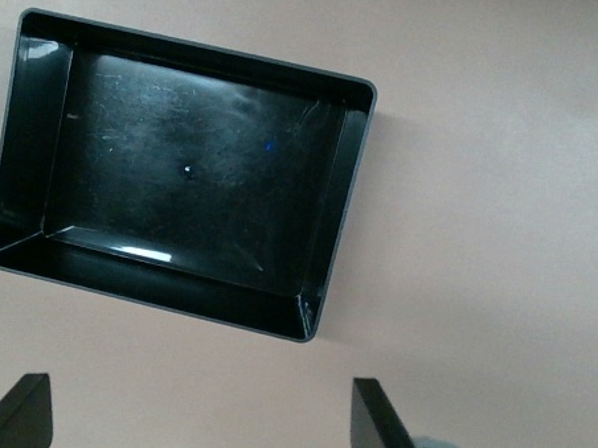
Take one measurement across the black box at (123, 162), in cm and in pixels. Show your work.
Physical size ≈ 31.9 cm
Edge pixels: (3, 135), (344, 214)
Size in the image = √((344 − 3)² + (214 − 135)²) = 350 px
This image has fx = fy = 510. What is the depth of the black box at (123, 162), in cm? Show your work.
Distance from the camera = focal length × physical size / size in the image = 510 × 31.9 / 350 = 46.5 cm
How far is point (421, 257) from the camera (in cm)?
54.6
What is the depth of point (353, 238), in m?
0.549
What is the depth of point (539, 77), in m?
0.515
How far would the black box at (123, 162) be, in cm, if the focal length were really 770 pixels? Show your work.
Distance from the camera = focal length × physical size / size in the image = 770 × 31.9 / 350 = 70.2 cm
